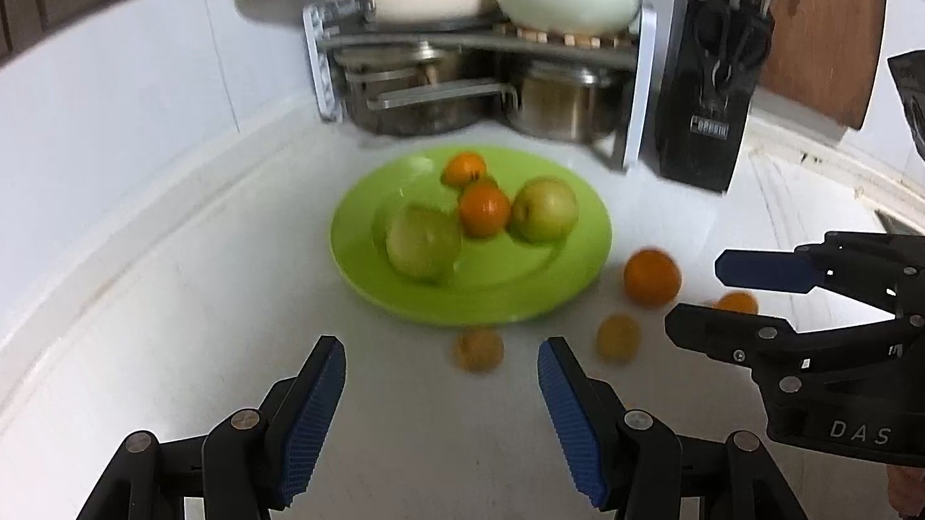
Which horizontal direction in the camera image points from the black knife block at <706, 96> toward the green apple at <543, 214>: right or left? Left
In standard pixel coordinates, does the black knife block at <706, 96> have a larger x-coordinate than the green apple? Yes
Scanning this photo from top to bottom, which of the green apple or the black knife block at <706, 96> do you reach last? The green apple
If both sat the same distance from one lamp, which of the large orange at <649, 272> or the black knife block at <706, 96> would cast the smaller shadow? The large orange
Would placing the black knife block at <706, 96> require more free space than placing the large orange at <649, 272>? Yes
